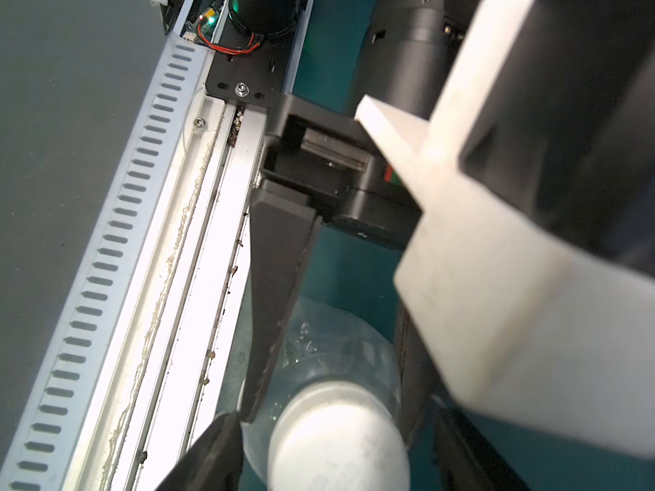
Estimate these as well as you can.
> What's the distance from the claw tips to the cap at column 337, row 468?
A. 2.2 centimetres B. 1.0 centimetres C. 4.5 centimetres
B. 1.0 centimetres
